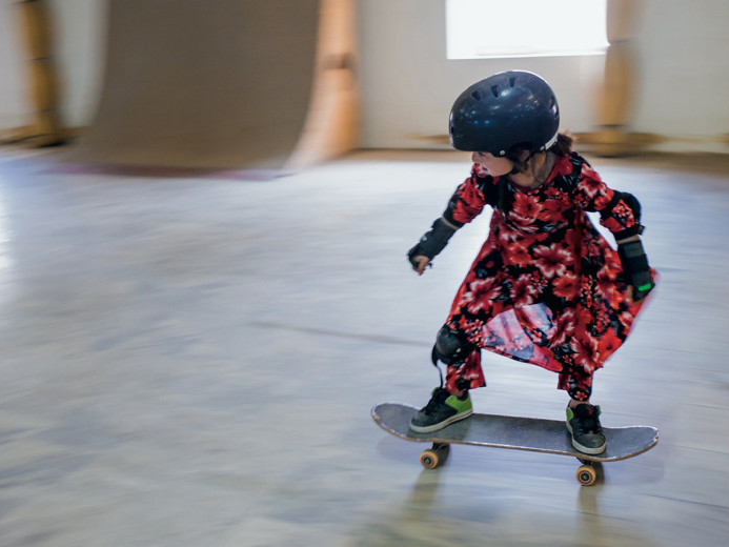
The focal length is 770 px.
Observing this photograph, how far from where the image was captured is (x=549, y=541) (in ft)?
4.85

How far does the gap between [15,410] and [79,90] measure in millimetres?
6218

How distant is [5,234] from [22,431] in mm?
2464

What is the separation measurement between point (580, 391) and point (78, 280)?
2.37m

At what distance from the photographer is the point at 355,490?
1.68 metres

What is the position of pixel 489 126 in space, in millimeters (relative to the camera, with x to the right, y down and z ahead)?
(251, -294, 1532)

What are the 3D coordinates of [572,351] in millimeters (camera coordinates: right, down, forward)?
(452, 170, 1658)

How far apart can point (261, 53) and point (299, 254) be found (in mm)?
3112

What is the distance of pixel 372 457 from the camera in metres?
1.82

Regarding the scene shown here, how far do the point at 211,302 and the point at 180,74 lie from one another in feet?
13.0

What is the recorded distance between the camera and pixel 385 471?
1.75m

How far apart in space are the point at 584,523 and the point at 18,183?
5183mm

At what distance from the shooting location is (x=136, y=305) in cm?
296

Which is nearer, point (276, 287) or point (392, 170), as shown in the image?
point (276, 287)

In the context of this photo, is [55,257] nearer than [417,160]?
Yes

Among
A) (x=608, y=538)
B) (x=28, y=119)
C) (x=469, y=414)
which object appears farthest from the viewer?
(x=28, y=119)

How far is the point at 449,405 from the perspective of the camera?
5.88 ft

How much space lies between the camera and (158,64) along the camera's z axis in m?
6.49

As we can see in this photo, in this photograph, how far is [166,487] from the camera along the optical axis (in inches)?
68.1

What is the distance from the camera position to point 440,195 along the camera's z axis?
4.62 m

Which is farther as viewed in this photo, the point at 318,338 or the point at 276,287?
the point at 276,287

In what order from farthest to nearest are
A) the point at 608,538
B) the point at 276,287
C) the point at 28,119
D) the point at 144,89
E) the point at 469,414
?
1. the point at 28,119
2. the point at 144,89
3. the point at 276,287
4. the point at 469,414
5. the point at 608,538

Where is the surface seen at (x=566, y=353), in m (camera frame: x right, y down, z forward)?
(0.44, 0.18, 1.67)
